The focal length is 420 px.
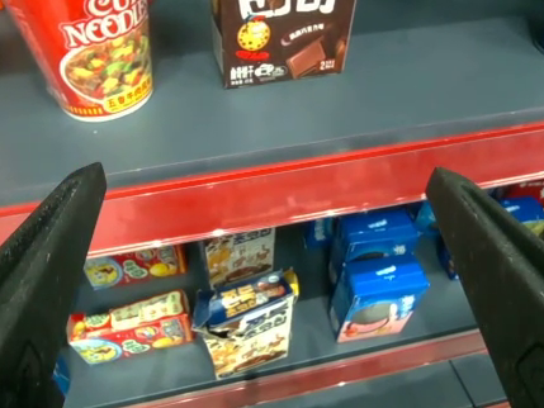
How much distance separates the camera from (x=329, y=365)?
60.9 centimetres

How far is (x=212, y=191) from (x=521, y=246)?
0.162 m

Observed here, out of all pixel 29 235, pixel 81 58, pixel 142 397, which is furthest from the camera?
pixel 142 397

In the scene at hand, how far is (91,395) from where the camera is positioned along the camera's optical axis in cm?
54.2

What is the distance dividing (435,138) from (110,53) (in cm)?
20.2

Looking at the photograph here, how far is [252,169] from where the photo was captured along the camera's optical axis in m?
0.236

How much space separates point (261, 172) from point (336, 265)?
412 mm

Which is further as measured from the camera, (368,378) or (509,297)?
(368,378)

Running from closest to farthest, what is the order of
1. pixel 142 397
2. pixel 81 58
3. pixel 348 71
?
pixel 81 58 < pixel 348 71 < pixel 142 397

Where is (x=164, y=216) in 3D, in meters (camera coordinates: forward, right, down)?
(0.229, -0.061, 0.007)

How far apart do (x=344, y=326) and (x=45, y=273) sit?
0.545 metres

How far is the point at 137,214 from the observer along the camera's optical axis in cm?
22.3

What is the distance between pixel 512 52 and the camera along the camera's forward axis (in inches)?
13.52

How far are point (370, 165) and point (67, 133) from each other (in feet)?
0.622

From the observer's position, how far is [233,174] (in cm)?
23.2

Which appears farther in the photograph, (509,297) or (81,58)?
(81,58)

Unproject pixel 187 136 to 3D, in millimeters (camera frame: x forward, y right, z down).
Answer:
(254, -53, -42)

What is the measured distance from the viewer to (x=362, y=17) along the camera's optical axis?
37.6 centimetres

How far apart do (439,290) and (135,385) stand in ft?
1.593

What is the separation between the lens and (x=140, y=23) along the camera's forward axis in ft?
0.753

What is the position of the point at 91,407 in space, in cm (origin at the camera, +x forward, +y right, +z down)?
(53.1, -24.1, 27.3)

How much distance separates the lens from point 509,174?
11.31 inches

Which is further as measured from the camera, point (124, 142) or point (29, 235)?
point (124, 142)
